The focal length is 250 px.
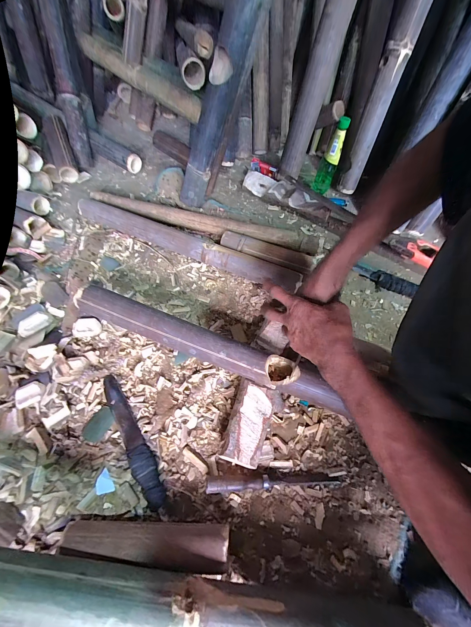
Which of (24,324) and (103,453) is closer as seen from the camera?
(103,453)

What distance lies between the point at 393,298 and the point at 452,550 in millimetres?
554

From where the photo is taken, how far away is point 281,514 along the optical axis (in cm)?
42.5

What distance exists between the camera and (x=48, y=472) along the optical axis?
0.436 meters

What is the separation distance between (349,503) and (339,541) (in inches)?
2.27

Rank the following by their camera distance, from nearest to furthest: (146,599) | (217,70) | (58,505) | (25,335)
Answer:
(146,599)
(58,505)
(25,335)
(217,70)

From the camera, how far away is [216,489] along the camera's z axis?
0.422m

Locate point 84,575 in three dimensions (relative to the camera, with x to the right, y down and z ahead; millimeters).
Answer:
(-188, 326, 308)

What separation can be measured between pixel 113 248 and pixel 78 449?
48.8cm

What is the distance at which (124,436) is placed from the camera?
45.5cm

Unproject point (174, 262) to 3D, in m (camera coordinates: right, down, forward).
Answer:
(-0.166, -0.140, 0.678)

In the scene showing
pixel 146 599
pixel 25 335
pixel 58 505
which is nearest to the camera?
pixel 146 599

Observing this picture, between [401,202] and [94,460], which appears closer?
[401,202]

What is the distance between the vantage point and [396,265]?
703 millimetres

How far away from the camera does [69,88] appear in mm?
723

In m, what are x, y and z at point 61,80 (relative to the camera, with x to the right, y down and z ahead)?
(-0.495, -0.664, 0.703)

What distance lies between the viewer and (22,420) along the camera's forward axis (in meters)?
0.459

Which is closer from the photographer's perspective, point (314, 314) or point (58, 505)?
point (314, 314)

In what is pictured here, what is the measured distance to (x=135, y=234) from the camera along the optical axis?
2.235 feet

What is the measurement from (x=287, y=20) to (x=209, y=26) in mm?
341

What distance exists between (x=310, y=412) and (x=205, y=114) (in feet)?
2.488

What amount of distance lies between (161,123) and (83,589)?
1319 mm

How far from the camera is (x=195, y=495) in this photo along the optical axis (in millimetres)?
431
